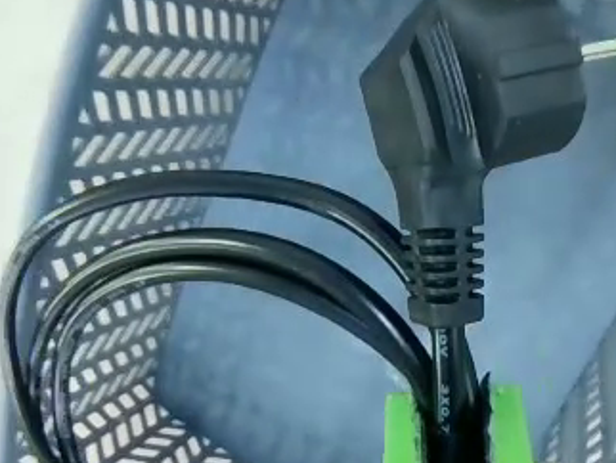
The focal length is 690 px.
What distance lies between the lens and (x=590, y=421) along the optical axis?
0.238 m

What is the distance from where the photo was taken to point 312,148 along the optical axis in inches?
12.82

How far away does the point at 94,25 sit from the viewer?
8.78 inches

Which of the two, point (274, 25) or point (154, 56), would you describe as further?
point (274, 25)

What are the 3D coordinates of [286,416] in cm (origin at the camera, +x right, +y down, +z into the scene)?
(-1.2, 9.8, 36.3)

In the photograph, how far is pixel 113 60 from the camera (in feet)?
0.787

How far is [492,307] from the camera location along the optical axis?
30.7 centimetres

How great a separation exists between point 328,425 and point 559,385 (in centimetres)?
12.2

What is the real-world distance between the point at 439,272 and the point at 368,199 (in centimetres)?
19.0

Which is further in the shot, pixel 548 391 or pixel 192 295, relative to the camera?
pixel 192 295

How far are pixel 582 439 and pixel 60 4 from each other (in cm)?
153.7

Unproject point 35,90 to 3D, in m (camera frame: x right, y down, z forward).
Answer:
(-0.656, -0.343, 1.565)

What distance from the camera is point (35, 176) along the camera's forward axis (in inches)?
9.54

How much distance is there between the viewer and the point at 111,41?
234 millimetres

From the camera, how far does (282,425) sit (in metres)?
0.365

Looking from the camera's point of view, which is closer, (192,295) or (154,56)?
(154,56)

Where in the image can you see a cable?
(479, 98)

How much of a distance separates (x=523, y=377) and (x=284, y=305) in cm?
12.3
